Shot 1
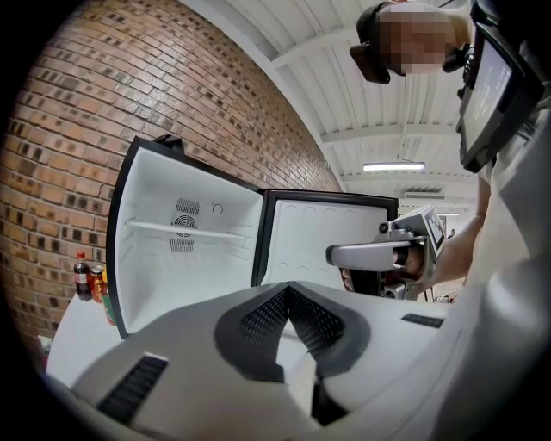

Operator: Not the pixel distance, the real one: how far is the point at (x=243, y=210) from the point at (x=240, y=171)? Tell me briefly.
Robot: I get 26.8 cm.
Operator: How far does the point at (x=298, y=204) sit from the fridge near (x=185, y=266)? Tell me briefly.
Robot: About 44.0 cm.
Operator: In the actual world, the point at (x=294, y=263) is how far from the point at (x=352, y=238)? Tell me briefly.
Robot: Roughly 20.2 cm in a straight line.
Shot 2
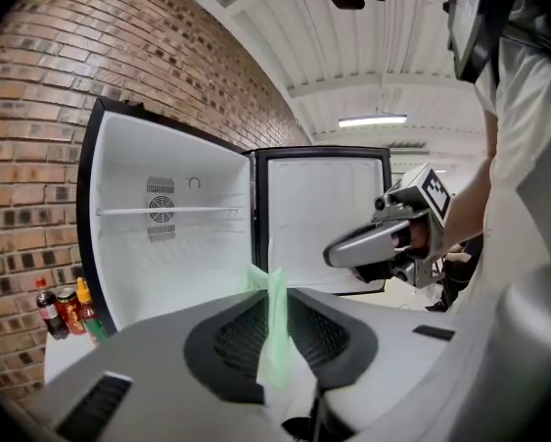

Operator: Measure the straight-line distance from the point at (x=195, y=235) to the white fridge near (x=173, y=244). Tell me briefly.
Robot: About 7.6 cm, straight-line.
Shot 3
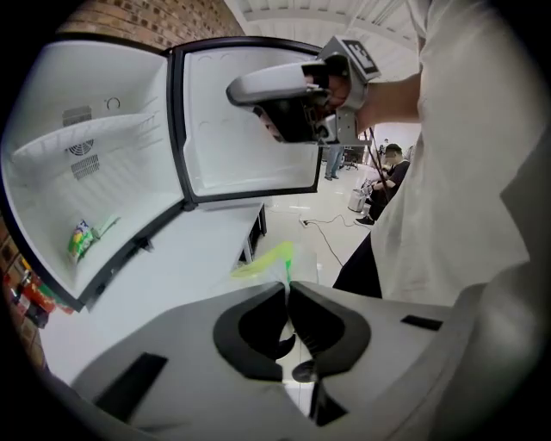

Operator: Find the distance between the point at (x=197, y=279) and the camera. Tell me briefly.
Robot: Estimated at 21.3 cm.
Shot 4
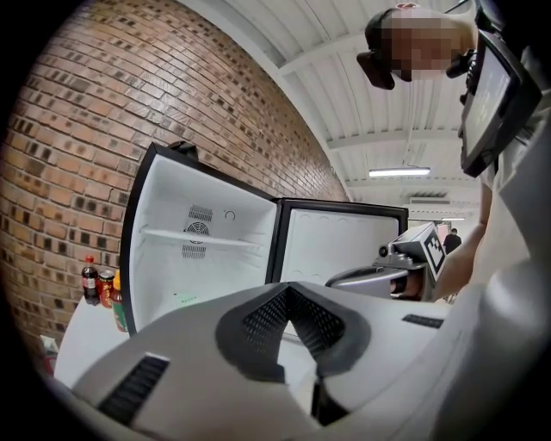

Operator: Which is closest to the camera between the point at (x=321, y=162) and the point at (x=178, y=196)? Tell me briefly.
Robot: The point at (x=178, y=196) is nearer.
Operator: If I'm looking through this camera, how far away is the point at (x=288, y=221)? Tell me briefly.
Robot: 40.6 cm.
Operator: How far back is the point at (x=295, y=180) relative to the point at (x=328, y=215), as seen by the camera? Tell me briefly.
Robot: Around 79.8 cm, I think.
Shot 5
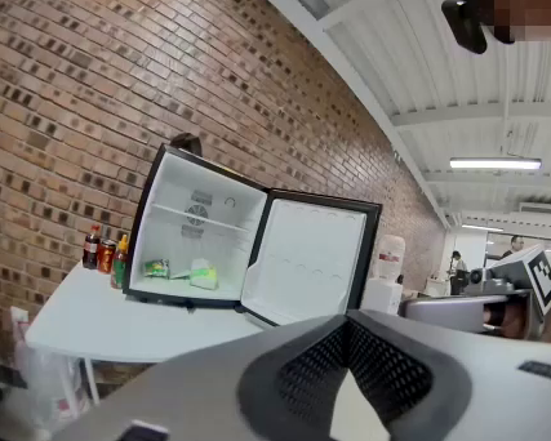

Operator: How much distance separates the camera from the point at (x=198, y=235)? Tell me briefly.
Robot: Estimated at 84.3 cm.
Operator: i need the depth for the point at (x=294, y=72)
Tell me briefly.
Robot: 109.8 cm or so.
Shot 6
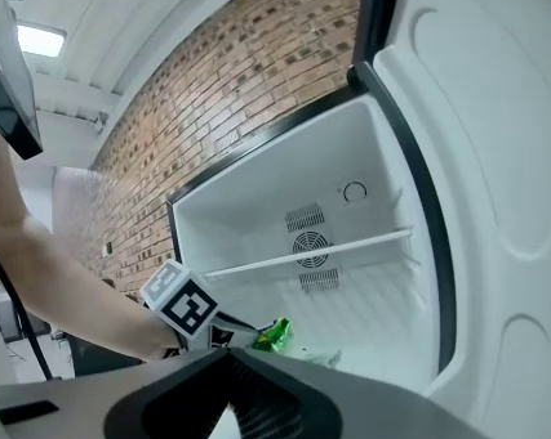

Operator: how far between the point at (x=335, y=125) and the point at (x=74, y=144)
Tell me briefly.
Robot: The distance is about 234.8 cm.
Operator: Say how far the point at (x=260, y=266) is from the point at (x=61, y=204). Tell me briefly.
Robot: It comes to 391.1 cm.
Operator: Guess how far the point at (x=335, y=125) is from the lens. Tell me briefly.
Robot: About 23.7 cm from the camera.
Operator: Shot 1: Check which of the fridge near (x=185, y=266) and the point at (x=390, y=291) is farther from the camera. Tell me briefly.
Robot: That would be the fridge near (x=185, y=266).
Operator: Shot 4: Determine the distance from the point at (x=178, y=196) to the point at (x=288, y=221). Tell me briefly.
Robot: Close to 37.6 cm.
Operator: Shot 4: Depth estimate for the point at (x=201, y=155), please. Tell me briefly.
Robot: That's 53.8 cm.
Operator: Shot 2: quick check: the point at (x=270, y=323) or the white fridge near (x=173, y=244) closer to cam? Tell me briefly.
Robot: The point at (x=270, y=323) is nearer.
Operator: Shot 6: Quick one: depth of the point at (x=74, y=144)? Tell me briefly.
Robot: 124.9 cm from the camera.
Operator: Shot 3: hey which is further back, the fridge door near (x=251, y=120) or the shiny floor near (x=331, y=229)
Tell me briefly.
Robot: The shiny floor, I'd say.
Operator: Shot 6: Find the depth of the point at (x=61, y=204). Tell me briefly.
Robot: I'd say 203.9 cm.
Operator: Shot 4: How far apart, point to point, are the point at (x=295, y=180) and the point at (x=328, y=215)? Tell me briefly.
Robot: 86.8 cm or so.
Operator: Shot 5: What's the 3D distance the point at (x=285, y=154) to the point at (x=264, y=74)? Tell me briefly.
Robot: Roughly 48.7 cm.
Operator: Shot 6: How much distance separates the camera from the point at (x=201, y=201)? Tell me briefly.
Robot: I'd say 36.4 cm.
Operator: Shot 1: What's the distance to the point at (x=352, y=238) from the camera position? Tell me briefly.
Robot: I'd estimate 36.4 cm.
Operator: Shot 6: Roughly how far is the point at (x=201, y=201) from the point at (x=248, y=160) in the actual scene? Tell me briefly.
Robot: ~14.9 cm
